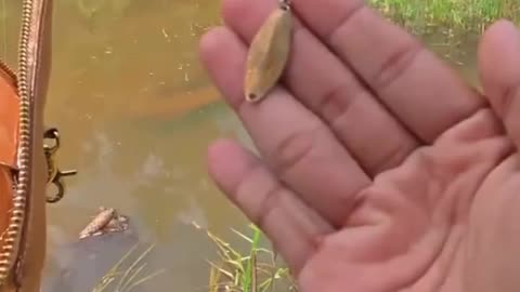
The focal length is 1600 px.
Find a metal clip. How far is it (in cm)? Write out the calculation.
Location: (53, 167)
Edges: (51, 128), (59, 200)
Apparent span = sqrt((59 - 51)^2 + (200 - 128)^2) = 72 px
Real span ≈ 3.6 cm
Distance from the camera = focal length * real span / apparent span = 1600 * 3.6 / 72 = 80.0 cm
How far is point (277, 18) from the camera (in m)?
0.74
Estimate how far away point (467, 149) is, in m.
0.71
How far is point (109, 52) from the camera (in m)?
1.05
